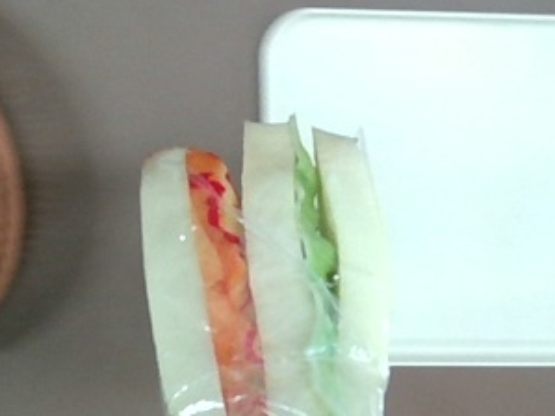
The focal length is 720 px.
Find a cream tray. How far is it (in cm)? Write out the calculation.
Position in the image: (531, 177)
Opposite edges: (522, 364), (533, 15)
Apparent size = sqrt((533 - 522)**2 + (364 - 15)**2) = 349 px
True size ~ 26.8 cm
Distance = focal length * true size / apparent size = 720 * 26.8 / 349 = 55.3 cm
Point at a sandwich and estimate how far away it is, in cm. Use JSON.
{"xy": [262, 364], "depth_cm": 12.7}
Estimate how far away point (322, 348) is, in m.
0.13
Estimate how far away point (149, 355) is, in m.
0.57
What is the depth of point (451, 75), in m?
0.51
